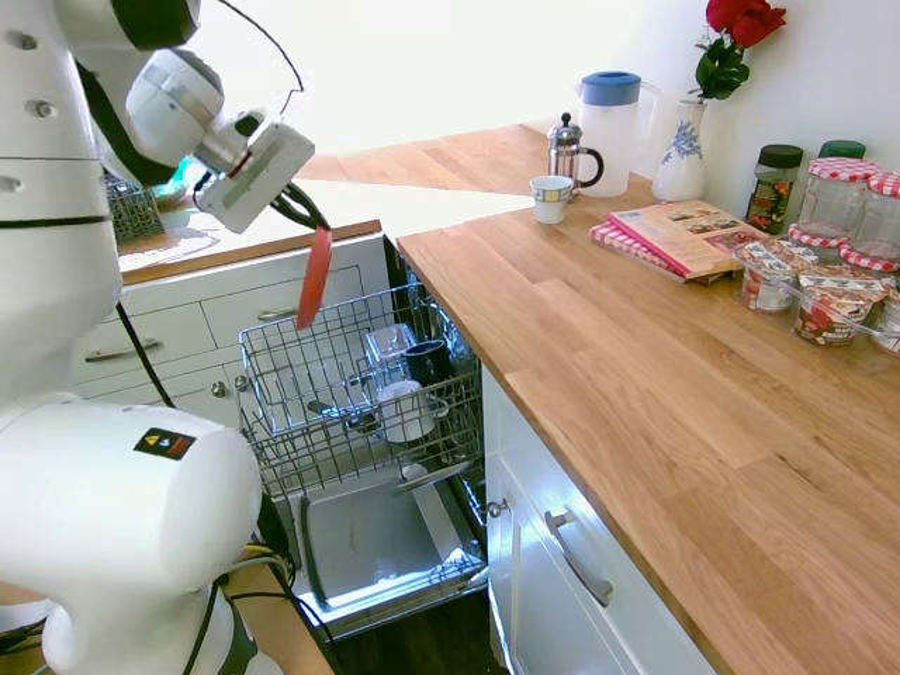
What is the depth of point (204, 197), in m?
0.85
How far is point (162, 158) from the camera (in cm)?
67.3
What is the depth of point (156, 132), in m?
0.66
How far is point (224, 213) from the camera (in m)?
0.85
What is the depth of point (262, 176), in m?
0.83
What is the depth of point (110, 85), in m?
0.52
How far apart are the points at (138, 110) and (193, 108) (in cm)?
6.1
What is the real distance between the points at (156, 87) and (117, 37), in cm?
36.6
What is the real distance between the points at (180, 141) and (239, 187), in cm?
15.7
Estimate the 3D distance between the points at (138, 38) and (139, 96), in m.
0.37
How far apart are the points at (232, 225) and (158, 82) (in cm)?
24.9
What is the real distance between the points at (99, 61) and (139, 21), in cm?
21.9
